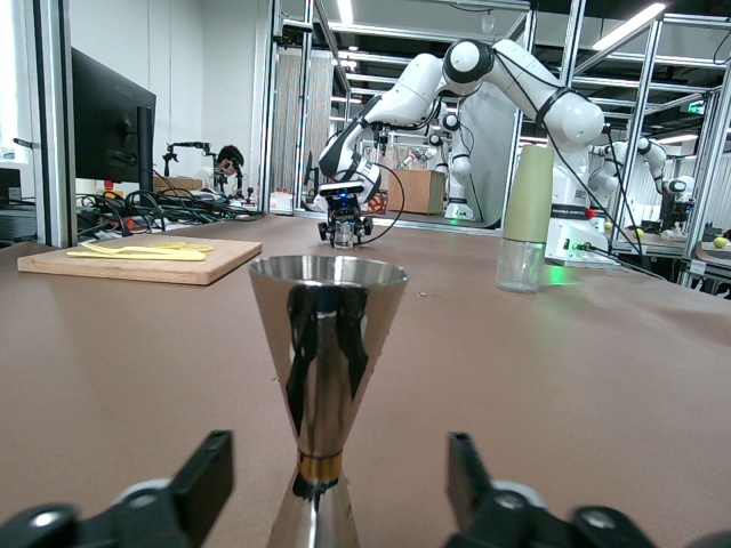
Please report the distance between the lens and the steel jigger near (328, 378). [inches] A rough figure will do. about 5 in
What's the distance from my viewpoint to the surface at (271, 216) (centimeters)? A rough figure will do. about 190 cm
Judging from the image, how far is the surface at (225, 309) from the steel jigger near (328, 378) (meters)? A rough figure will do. about 0.38 m
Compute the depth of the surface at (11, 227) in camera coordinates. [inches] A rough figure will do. about 28 in
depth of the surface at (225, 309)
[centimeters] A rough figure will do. about 48 cm
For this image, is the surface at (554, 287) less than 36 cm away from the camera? no
